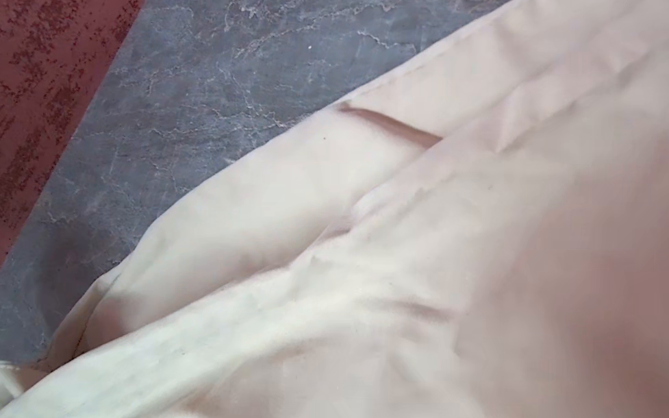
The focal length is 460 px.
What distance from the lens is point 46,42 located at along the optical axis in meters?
0.51

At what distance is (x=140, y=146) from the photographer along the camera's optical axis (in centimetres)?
41.1

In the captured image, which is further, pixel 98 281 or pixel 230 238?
pixel 98 281

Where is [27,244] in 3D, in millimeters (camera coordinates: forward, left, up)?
(465, 258, -31)

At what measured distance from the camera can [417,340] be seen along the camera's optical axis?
190 mm

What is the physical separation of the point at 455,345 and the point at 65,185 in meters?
0.40

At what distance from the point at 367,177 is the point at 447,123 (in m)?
0.05

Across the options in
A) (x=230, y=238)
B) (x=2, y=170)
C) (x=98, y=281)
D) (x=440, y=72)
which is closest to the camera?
(x=440, y=72)

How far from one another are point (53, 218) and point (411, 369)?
0.38m

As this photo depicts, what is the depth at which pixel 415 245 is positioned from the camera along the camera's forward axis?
0.669 feet

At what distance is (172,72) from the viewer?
41.9 centimetres

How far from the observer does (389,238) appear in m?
0.21

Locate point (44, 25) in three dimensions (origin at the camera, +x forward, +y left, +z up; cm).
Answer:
(50.4, 26.1, 15.9)

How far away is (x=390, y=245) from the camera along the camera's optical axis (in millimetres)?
209

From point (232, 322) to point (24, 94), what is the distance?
0.39 meters

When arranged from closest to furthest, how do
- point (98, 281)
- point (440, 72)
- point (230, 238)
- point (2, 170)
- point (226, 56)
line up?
1. point (440, 72)
2. point (230, 238)
3. point (98, 281)
4. point (226, 56)
5. point (2, 170)

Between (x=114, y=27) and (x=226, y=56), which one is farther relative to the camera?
(x=114, y=27)

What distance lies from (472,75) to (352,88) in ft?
0.27

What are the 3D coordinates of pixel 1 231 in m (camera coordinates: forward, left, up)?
(0.534, 0.319, -0.023)

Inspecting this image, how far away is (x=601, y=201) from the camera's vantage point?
0.17 metres

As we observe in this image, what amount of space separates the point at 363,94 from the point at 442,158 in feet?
0.28

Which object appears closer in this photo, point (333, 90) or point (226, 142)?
point (333, 90)

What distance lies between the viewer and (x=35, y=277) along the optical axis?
0.44m
